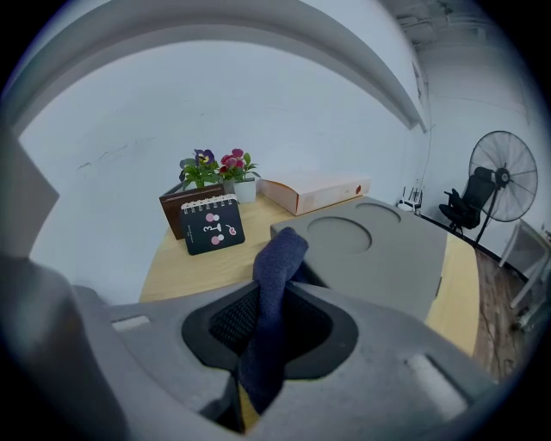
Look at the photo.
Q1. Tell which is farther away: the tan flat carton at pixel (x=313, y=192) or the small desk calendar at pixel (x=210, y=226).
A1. The tan flat carton

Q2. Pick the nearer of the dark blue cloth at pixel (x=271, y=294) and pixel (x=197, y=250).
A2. The dark blue cloth at pixel (x=271, y=294)

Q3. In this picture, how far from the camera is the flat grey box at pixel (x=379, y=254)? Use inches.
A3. Approximately 4 inches

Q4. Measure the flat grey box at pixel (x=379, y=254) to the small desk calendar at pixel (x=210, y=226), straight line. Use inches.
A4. Approximately 9 inches

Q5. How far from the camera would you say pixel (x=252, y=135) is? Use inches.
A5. Approximately 16 inches

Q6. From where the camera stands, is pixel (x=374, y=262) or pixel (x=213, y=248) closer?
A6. Pixel (x=374, y=262)

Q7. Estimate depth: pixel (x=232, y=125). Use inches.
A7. Approximately 14 inches

